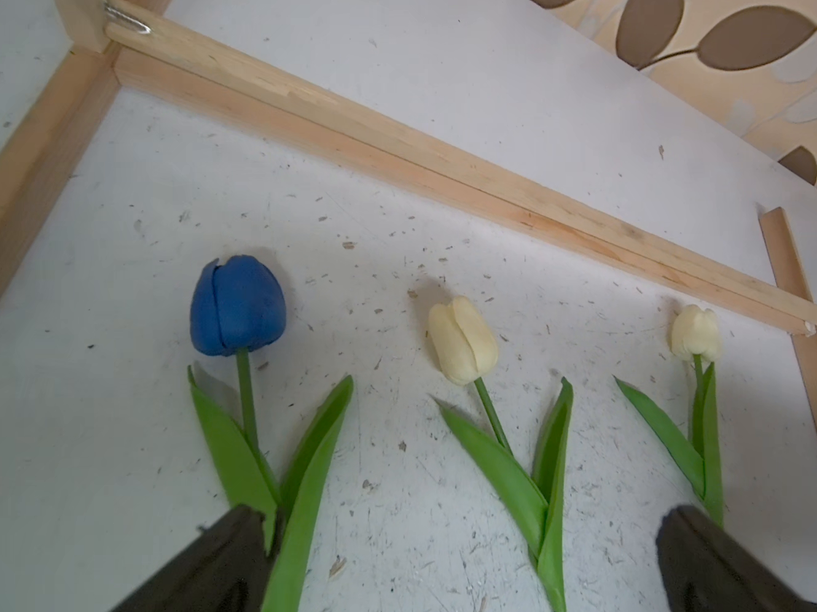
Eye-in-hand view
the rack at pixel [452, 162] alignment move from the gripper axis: Left by 0.008m, up by 0.043m.
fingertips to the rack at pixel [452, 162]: 0.191m.
